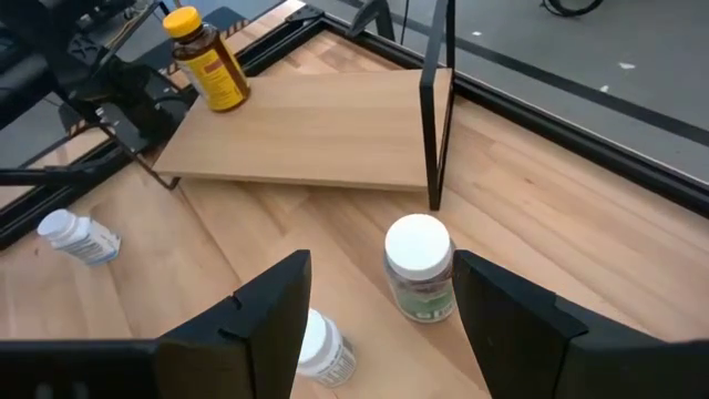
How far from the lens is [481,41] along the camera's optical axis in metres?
1.917

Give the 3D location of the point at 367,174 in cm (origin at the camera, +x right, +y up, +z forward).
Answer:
(1.8, 3.1, 41.7)

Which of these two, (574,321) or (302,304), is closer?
(574,321)

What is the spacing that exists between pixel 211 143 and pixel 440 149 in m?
0.321

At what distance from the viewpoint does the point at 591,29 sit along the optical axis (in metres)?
1.757

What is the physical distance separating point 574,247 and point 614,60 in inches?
67.82

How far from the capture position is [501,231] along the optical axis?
15.27 inches

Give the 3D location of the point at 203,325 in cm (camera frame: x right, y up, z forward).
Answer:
(-2.6, -2.1, 6.2)

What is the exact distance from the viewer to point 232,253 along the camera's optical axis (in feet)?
1.493

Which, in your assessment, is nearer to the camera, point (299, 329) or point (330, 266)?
point (299, 329)

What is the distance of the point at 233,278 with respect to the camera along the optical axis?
43.4 cm

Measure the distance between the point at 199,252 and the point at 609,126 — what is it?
5.248 ft

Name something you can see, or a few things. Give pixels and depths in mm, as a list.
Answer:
- yellow-capped amber bottle (205, 61): 480 mm

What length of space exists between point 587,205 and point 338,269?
0.909 feet

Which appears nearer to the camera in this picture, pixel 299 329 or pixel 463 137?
pixel 299 329

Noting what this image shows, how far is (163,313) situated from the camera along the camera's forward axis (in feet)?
1.410

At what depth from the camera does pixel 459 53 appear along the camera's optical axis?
191.0 cm

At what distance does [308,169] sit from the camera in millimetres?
443
